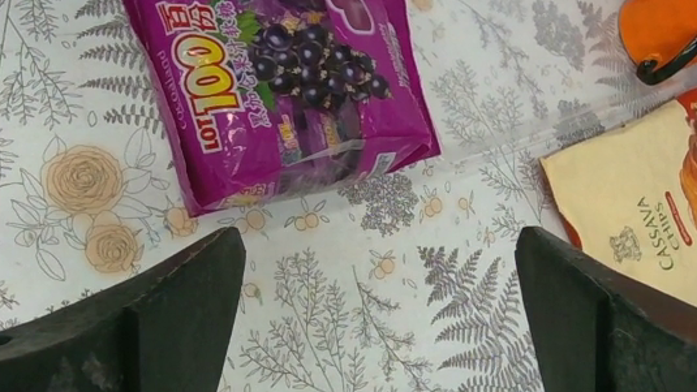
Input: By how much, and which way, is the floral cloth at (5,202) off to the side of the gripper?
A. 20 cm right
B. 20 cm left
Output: B. 20 cm left
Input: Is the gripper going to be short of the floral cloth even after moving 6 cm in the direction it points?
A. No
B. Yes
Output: B. Yes
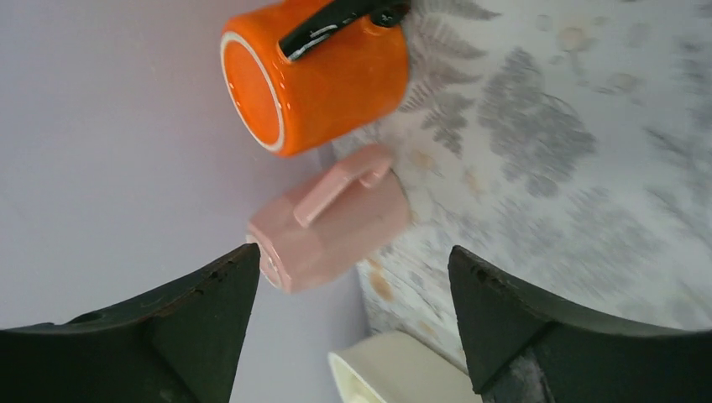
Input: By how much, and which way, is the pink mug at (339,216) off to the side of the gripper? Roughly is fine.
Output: 1 cm left
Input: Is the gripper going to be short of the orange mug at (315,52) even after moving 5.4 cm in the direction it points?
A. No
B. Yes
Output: B. Yes
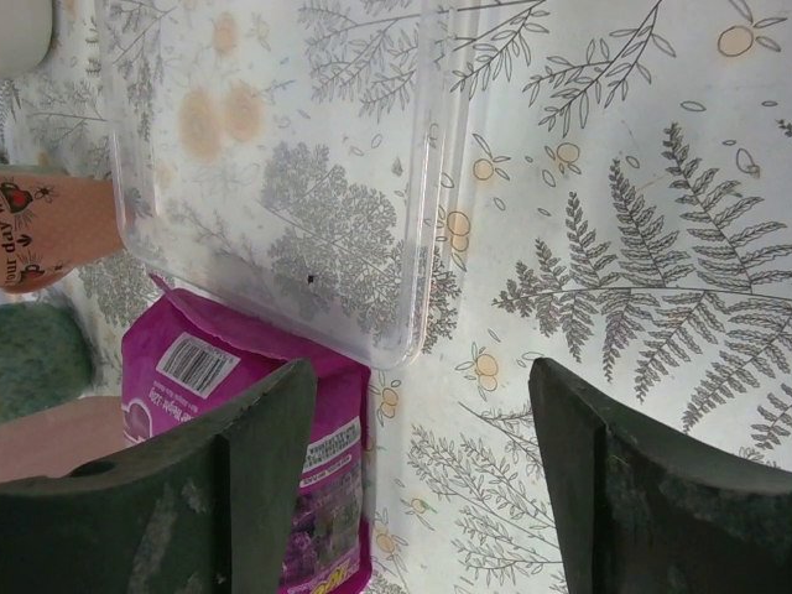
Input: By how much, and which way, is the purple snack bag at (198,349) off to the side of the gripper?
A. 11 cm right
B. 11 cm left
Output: B. 11 cm left
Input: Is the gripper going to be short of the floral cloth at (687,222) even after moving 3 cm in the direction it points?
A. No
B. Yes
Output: B. Yes
